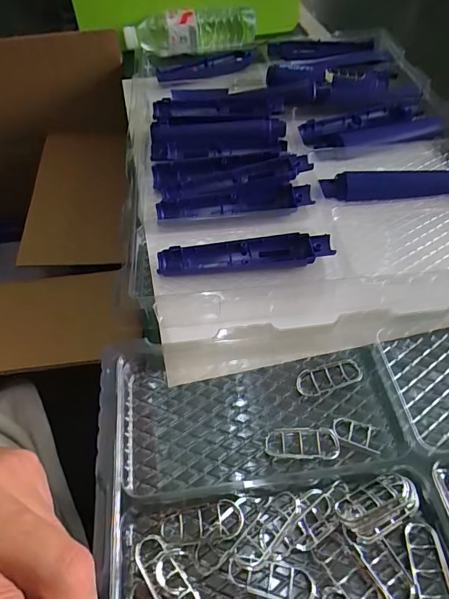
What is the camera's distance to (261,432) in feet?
0.979

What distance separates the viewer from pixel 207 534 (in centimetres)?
25.8

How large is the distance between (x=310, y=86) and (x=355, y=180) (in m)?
0.172

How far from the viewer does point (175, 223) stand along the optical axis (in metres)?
0.428

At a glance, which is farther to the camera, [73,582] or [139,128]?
[139,128]

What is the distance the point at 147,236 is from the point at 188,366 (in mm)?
172

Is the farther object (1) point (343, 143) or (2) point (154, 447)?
(1) point (343, 143)

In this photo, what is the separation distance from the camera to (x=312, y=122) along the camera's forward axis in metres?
0.529

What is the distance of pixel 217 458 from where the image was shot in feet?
0.954

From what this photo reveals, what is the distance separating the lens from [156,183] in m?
0.477

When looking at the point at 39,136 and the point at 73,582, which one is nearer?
the point at 73,582

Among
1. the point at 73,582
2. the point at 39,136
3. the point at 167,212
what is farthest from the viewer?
the point at 39,136

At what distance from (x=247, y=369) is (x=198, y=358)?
0.041 meters

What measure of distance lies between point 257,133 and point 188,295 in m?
0.256

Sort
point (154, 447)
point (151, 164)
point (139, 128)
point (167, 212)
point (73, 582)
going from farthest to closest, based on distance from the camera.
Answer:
point (139, 128)
point (151, 164)
point (167, 212)
point (154, 447)
point (73, 582)

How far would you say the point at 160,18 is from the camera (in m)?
0.687

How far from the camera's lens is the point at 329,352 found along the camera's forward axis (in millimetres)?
341

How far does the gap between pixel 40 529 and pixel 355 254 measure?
0.345 meters

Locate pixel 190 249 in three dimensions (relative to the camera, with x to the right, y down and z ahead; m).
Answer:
(-0.034, -0.049, 0.400)

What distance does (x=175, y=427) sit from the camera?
0.305 m

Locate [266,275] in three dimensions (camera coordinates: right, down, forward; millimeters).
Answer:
(41, -23, 394)

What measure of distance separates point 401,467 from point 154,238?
0.313m

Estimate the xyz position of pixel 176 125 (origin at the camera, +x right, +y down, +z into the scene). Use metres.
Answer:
(-0.060, -0.216, 0.502)
